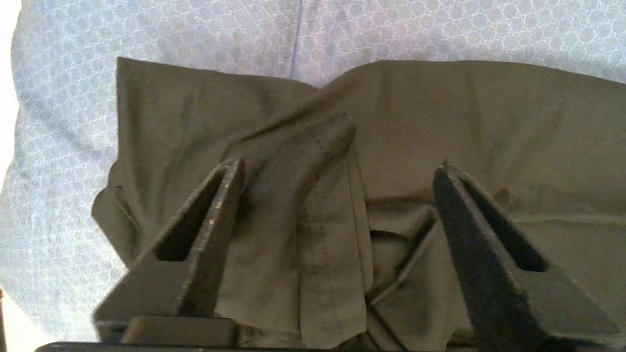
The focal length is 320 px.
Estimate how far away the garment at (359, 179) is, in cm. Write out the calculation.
Physical size: about 13.7 cm
Edge pixels: (358, 333), (361, 66)
Apparent size = sqrt((361 - 358)^2 + (333 - 66)^2) = 267 px
Distance from the camera = focal length * physical size / apparent size = 320 * 13.7 / 267 = 16.4 cm
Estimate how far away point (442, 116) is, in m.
0.17
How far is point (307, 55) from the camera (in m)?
0.17
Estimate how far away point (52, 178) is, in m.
0.20
